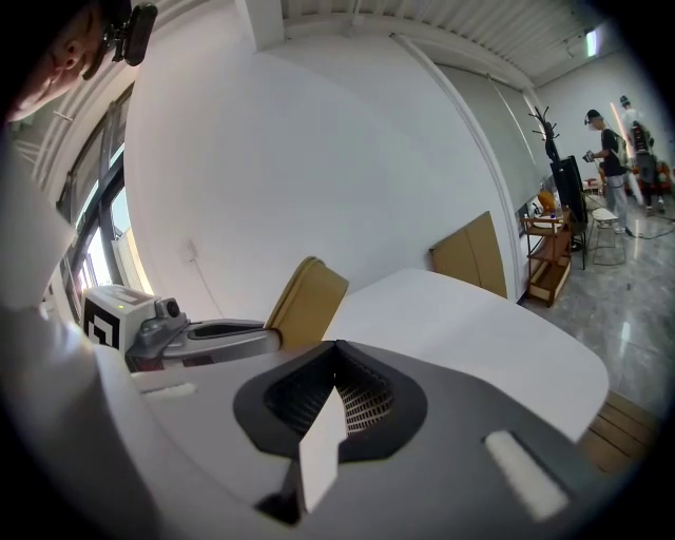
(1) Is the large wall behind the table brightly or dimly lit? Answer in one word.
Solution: Brightly
(2) Not the pixel distance, the real one: how far is point (215,233) from point (387,133)?
Solution: 96.5 cm
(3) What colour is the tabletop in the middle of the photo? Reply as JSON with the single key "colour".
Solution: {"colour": "white"}
(4) depth of the spot at (307,300)
Solution: 14.3 cm
(5) How far does the camera sit from point (275,124)?
Solution: 57.9 cm
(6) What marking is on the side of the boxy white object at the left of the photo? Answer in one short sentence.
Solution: It has a black and white square marker pattern.
